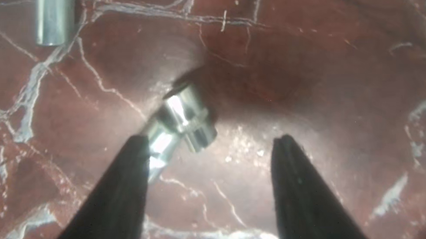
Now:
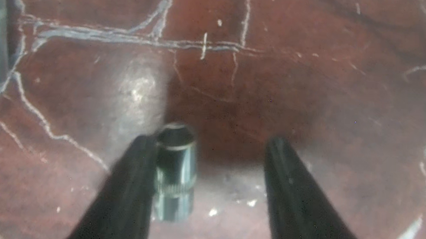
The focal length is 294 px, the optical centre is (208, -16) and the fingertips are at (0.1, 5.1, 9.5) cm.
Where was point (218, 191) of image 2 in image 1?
[233, 139]
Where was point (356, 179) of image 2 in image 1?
[349, 137]
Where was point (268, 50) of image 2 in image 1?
[275, 25]
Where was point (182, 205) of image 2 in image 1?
[207, 139]
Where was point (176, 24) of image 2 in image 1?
[202, 3]
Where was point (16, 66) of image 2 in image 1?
[79, 33]
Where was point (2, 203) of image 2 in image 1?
[63, 141]
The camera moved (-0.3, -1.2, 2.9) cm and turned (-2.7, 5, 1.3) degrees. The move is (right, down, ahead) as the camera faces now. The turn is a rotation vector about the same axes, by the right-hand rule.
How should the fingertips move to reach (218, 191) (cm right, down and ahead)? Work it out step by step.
Same point in image 1: (233, 139)
Lens distortion: small
Without the rotation = (233, 139) rotated by (2.7, -5, -1.3) degrees = (210, 121)
Shift in y = 121 - 191 = -70 px
Pixels from centre = 121 - (-16) = 137 px
Depth = (focal length * move down - pixels from centre * move ahead) / shift = (294 * (-1.2) - 137 * 2.9) / (-70) = (-352.8 - 397.3) / (-70) = -750.1 / (-70) = 10.7 cm
Right of the camera: about 0.4 cm
Down from the camera: about 7.1 cm
From the fingertips = (right, down, depth) - fingertips = (0.4, 7.1, 10.7) - (0.1, 5.1, 9.5) = (0.3, 2.0, 1.2) cm
Would the fingertips close on that exact spot? no
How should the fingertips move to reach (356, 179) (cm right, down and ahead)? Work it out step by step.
Same point in image 1: (349, 137)
Lens distortion: small
Without the rotation = (349, 137) rotated by (2.7, -5, -1.3) degrees = (319, 112)
Shift in y = 112 - 179 = -67 px
Pixels from centre = 112 - (-16) = 128 px
Depth = (focal length * move down - pixels from centre * move ahead) / shift = (294 * (-1.2) - 128 * 2.9) / (-67) = (-352.8 - 371.2) / (-67) = -724 / (-67) = 10.8 cm
Right of the camera: about 5.5 cm
Down from the camera: about 6.7 cm
From the fingertips = (right, down, depth) - fingertips = (5.5, 6.7, 10.8) - (0.1, 5.1, 9.5) = (5.4, 1.6, 1.3) cm
Would the fingertips close on that exact spot? no
